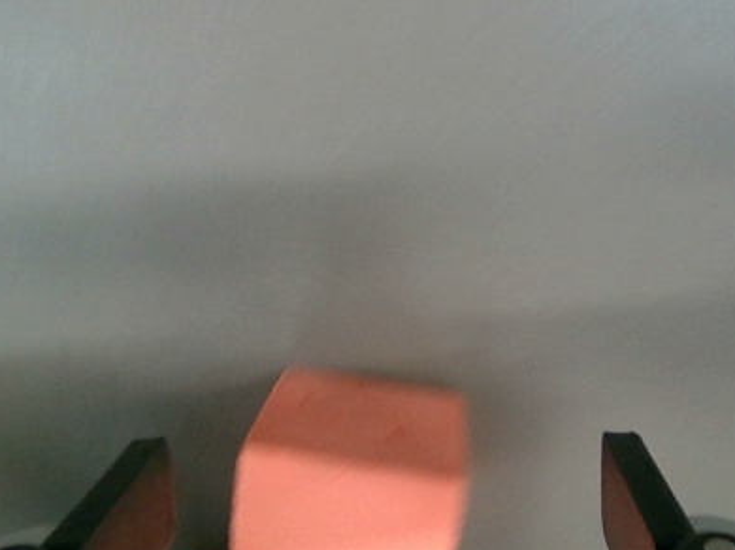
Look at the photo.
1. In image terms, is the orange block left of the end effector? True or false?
true
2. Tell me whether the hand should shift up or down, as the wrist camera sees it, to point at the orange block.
Down.
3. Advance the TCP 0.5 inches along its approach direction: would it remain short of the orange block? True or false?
true
